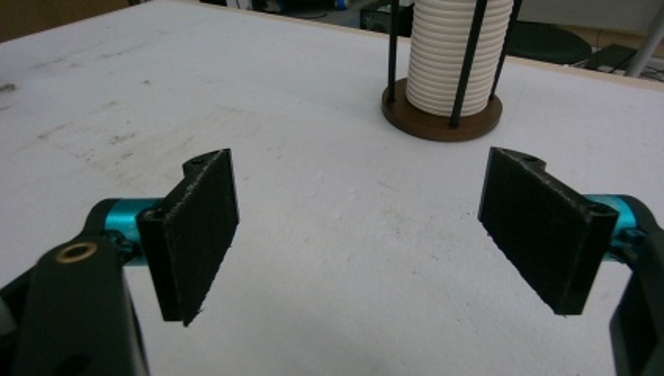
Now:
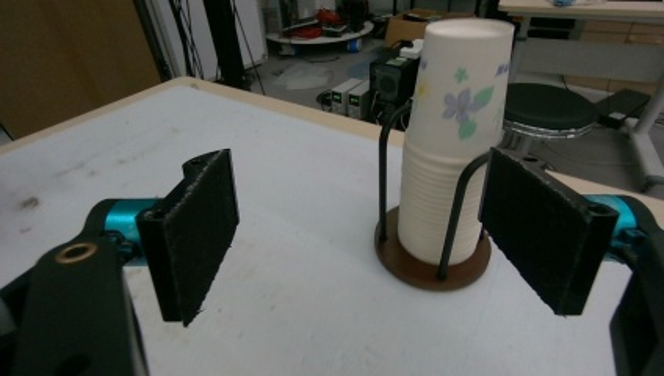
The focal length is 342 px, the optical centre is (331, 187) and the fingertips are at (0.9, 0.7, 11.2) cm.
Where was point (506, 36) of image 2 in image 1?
out of view
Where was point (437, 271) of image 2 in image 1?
[449, 122]
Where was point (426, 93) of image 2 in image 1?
out of view
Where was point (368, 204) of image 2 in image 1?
[372, 81]
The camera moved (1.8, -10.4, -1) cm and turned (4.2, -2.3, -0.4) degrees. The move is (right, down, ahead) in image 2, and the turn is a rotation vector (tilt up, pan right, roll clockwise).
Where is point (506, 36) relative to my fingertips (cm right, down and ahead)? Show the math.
Same point in image 1: out of view, so can't triangulate
Depth by eye ≈ 19.7 cm
Right of the camera ≈ 10.2 cm
Down from the camera ≈ -8.8 cm
From the fingertips = (right, down, depth) - fingertips = (10.2, -8.8, 19.7) - (0.9, 0.7, 11.2) = (9.3, -9.5, 8.5) cm
Between the fingers? no
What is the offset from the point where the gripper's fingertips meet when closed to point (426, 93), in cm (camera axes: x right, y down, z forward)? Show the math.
Same point in image 1: out of view, so can't triangulate
Depth by eye ≈ 22.9 cm
Right of the camera = (x - centre x) · depth / focal length = (426 - 331) · 22.9 / 342 = 6.4 cm
Down from the camera = (y - centre y) · depth / focal length = (93 - 187) · 22.9 / 342 = -6.3 cm
From the fingertips = (right, down, depth) - fingertips = (6.4, -6.3, 22.9) - (0.9, 0.7, 11.2) = (5.5, -7.0, 11.7) cm
Between the fingers? no
